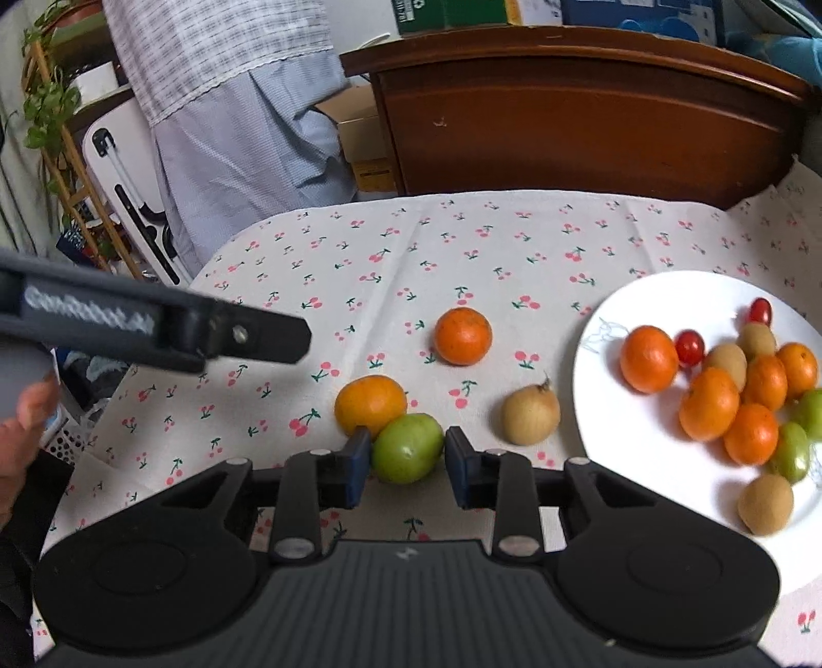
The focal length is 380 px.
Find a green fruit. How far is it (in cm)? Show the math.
Pixel: (408, 448)
Edges: (404, 485), (410, 413)
Span in the image = √((410 − 404)² + (485 − 413)²) = 72 px
Actual span ≈ 2.8 cm
Distance from the camera = focal length × actual span / span in the image = 380 × 2.8 / 72 = 14.8 cm
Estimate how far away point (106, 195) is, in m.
0.579
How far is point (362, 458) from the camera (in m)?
0.120
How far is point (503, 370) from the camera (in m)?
0.205
